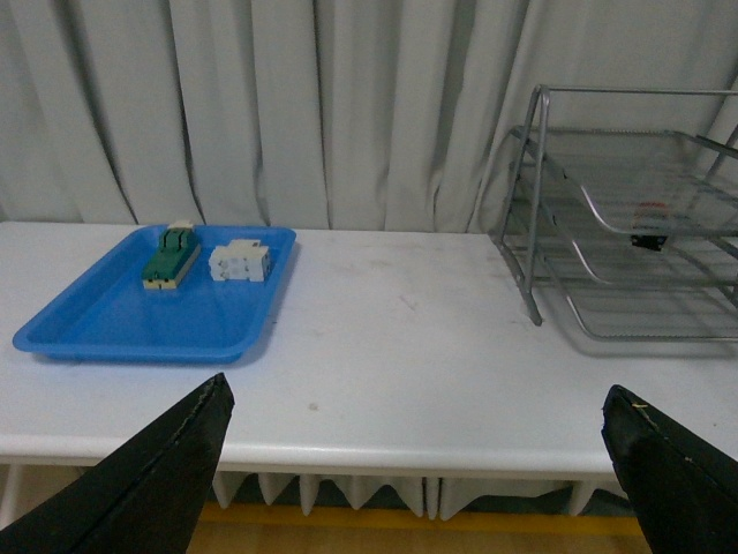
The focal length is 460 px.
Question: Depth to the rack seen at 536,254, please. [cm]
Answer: 65.7 centimetres

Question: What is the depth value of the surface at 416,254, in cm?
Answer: 73.8 centimetres

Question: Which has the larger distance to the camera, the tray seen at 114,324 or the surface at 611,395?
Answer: the tray seen at 114,324

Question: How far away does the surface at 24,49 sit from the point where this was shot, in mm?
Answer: 640 millimetres

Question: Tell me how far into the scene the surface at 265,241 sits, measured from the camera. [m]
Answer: 0.738 metres

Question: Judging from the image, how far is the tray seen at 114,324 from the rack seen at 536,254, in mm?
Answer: 569 millimetres

